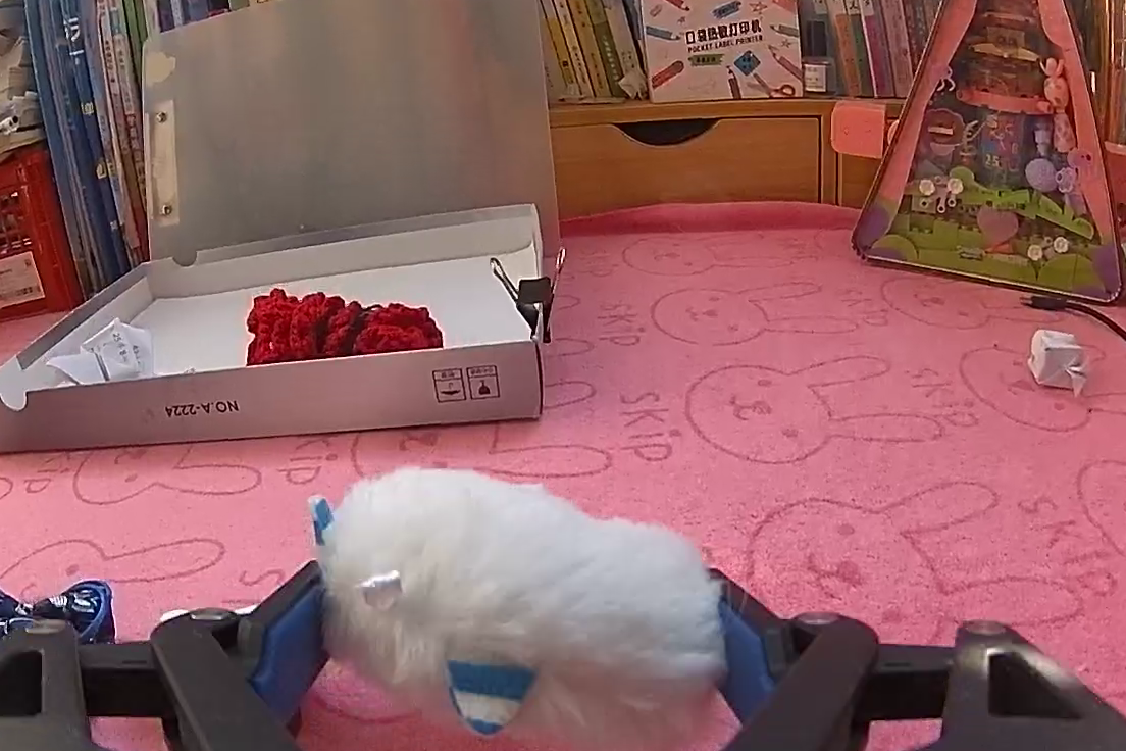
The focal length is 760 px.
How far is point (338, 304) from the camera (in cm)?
33.4
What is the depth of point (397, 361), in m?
0.307
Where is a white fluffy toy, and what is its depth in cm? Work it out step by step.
Location: (523, 594)
Opposite edges: (321, 567), (726, 653)
Span in the image = √((726 − 321)² + (653 − 567)²) = 414 px
Physical span ≈ 6.6 cm
Distance from the camera = focal length × physical span ÷ span in the image = 760 × 6.6 ÷ 414 = 12.1 cm
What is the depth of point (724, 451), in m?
0.283
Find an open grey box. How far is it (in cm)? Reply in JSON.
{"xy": [278, 410], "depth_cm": 32.0}
